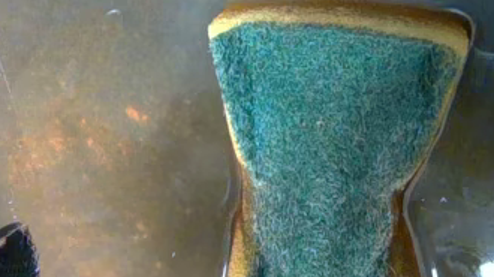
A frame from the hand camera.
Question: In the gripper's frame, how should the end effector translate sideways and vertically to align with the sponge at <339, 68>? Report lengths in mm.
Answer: right: 14 and up: 32

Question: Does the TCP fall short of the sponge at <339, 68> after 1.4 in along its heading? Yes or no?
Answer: No.

